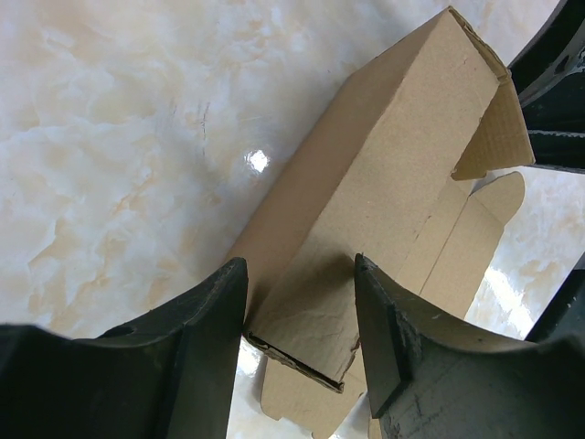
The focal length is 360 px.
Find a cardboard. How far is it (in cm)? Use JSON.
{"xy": [430, 113], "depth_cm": 16.6}
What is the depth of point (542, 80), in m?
0.189
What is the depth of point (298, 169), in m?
0.206
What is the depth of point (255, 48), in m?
0.228
